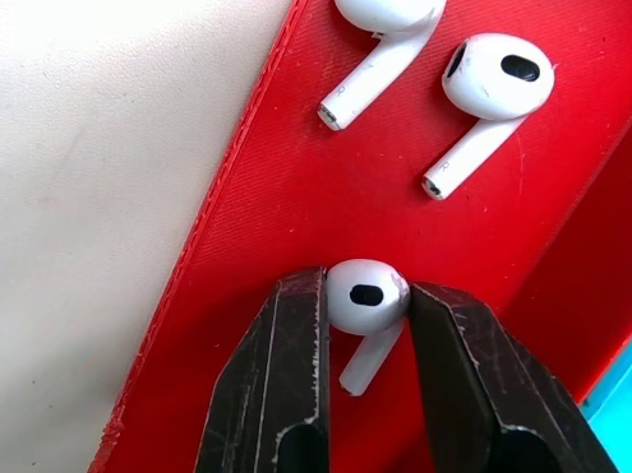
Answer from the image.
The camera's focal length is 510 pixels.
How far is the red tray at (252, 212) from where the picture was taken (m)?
~0.099 meters

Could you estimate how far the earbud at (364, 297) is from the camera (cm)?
~9.3 centimeters

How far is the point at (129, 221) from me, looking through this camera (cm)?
~9.7 centimeters

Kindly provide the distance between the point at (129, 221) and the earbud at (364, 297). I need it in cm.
~4.7 centimeters

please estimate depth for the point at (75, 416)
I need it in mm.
~108 millimeters

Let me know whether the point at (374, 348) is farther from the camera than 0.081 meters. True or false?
true

